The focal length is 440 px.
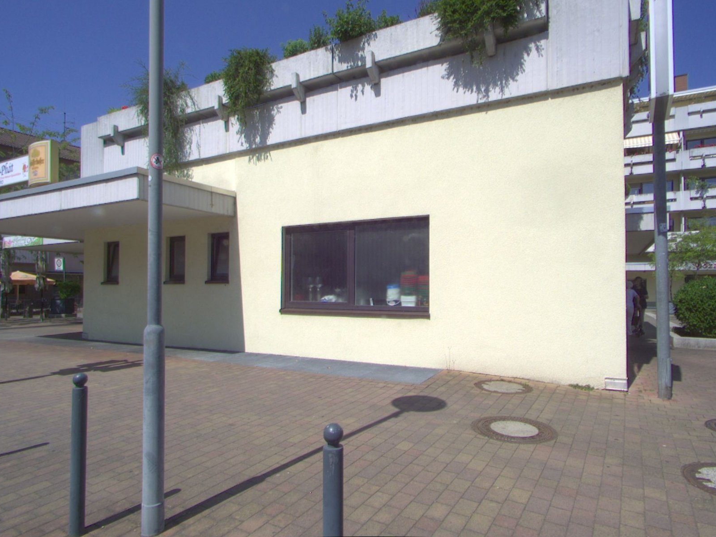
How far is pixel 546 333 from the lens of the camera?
235 inches

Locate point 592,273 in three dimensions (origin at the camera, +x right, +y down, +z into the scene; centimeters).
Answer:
(312, 6, 574)

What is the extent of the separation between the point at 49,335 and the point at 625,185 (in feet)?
44.8

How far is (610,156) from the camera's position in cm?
568

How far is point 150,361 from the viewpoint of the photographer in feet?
25.5

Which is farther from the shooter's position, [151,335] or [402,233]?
[151,335]

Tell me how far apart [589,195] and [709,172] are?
33.0 m

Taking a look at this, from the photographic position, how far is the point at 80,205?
26.1ft

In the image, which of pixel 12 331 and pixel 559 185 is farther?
pixel 12 331

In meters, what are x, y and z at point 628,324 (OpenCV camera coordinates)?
(3.42, 0.68, 5.44)

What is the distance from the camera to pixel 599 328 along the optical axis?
565cm

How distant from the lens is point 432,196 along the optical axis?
22.5 feet

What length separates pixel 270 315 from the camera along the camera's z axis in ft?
27.6

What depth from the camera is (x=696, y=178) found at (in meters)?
29.5

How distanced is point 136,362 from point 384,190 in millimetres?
5141

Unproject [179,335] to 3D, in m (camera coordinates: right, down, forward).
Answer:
(-3.88, 1.40, 9.63)

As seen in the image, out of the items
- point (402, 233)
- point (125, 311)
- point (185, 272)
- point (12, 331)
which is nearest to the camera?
point (402, 233)

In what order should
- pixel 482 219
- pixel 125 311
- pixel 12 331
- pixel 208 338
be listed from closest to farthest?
pixel 482 219 → pixel 208 338 → pixel 125 311 → pixel 12 331

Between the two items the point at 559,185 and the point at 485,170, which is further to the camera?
the point at 485,170

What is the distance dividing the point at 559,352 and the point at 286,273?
16.0 ft

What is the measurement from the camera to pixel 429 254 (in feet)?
22.2

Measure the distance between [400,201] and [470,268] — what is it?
5.16ft

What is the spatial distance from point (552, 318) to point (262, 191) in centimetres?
565
